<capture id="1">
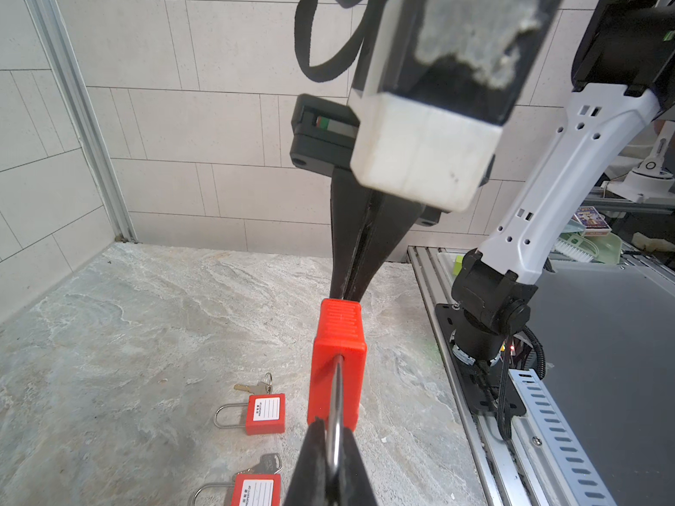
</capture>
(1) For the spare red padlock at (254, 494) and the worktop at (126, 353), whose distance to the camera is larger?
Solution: The worktop.
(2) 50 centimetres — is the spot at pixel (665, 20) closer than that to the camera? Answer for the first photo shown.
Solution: Yes.
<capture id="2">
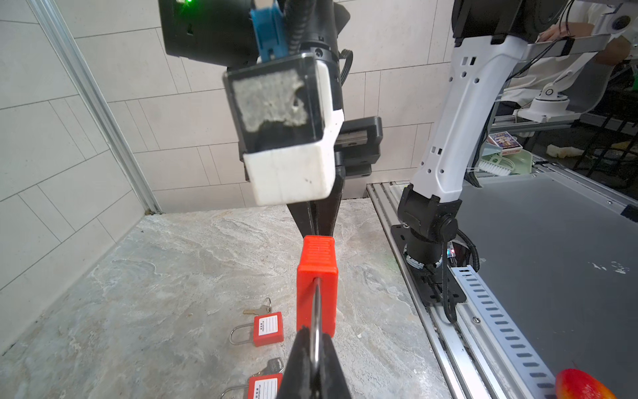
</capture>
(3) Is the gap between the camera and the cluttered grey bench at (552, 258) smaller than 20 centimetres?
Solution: No.
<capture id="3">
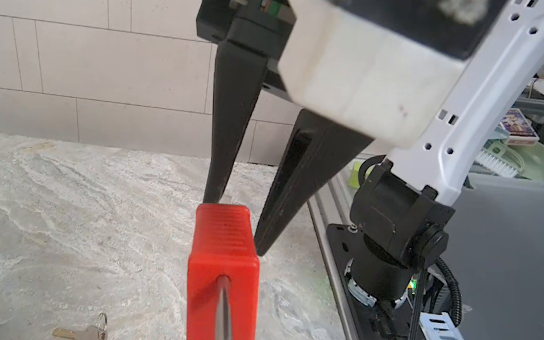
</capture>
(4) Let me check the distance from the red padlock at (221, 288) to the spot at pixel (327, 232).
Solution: ~46.5 centimetres.
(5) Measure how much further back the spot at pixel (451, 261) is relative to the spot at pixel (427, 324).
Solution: ~10.2 centimetres.
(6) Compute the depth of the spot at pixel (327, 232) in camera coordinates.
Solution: ~55.8 centimetres.
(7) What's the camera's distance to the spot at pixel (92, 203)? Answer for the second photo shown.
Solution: ~58.0 centimetres.
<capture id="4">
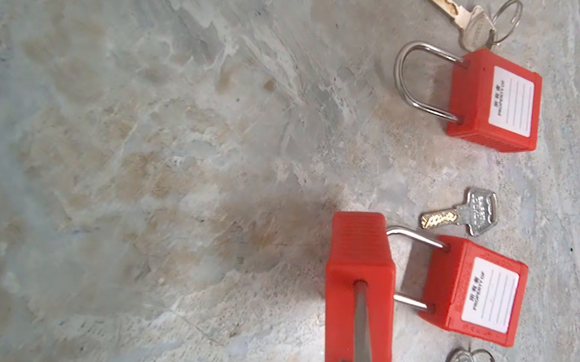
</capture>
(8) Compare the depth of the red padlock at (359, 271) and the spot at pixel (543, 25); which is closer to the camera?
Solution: The red padlock at (359, 271).
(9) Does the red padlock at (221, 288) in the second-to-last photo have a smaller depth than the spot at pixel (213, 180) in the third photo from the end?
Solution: Yes.
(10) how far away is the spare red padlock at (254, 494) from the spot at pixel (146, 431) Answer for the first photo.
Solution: ~16.1 centimetres.
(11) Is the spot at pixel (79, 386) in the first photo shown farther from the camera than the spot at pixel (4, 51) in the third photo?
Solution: No.
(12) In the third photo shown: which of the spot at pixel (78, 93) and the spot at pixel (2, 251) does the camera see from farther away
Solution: The spot at pixel (78, 93).
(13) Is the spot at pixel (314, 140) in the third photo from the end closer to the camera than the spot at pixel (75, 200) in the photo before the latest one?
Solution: Yes.
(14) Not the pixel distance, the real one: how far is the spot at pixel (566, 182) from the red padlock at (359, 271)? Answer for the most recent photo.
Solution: ~19.2 centimetres.
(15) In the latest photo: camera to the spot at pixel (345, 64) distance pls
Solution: ~16.5 centimetres.
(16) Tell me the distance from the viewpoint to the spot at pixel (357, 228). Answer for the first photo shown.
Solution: ~14.9 centimetres.
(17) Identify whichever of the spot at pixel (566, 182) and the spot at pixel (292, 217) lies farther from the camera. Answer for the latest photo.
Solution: The spot at pixel (566, 182).
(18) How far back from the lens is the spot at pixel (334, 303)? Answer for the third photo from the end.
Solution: ~11.3 centimetres.
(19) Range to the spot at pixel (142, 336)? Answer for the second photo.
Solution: ~38.9 centimetres.
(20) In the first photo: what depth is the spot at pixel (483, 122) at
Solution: ~7.0 centimetres.
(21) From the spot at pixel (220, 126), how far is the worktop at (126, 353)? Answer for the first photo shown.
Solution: ~44.8 centimetres.
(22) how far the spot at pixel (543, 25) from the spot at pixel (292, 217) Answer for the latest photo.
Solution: ~19.4 centimetres.
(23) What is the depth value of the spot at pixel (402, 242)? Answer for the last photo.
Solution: ~17.6 centimetres.
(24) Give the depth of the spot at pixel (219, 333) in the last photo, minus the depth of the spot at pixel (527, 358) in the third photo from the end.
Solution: -15.3 centimetres.
